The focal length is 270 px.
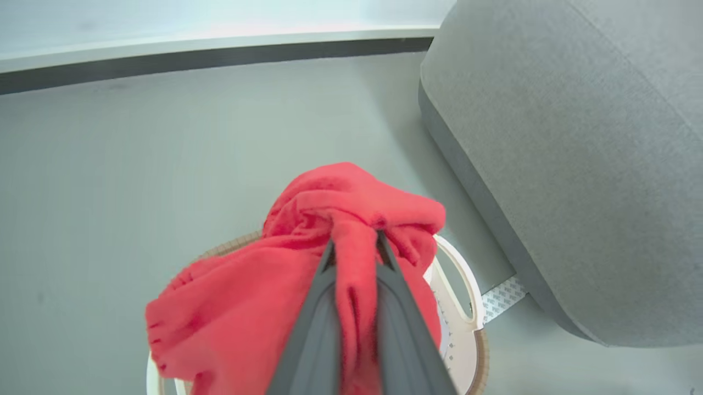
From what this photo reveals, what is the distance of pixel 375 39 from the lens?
635mm

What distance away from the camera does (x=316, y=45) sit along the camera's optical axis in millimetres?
591

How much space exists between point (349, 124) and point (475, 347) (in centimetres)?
45.3

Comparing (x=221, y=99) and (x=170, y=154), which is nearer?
(x=170, y=154)

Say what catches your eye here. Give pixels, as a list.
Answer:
- basket [464,285]
- red clothing [352,191]

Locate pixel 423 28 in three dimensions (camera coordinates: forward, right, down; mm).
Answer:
(663, 181, -459)

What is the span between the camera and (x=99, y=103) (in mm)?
454

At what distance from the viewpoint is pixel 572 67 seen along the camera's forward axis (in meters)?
0.292

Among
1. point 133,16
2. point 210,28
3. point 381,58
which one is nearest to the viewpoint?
point 133,16

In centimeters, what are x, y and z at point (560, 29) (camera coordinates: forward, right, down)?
(29.7, 24.3, -21.1)

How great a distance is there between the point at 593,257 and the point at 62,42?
831 millimetres

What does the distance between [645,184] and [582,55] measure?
0.155 meters

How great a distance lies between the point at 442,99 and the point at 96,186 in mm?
576

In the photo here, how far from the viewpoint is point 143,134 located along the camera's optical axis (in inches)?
17.75

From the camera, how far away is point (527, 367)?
437mm

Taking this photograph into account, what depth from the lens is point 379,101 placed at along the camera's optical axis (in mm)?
613

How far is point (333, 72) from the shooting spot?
62.0 cm

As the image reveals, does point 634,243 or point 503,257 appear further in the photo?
point 503,257
